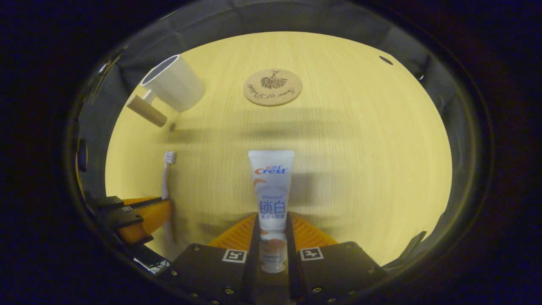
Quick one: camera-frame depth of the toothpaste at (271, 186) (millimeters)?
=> I'd estimate 128 mm.
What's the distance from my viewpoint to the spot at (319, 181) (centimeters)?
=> That's 13.8 cm.
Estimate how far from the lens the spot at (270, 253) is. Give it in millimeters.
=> Maybe 111 mm.
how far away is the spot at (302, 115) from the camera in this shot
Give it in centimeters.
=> 15.7 cm or so.
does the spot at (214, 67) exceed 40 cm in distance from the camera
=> No.
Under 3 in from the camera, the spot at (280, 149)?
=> No.
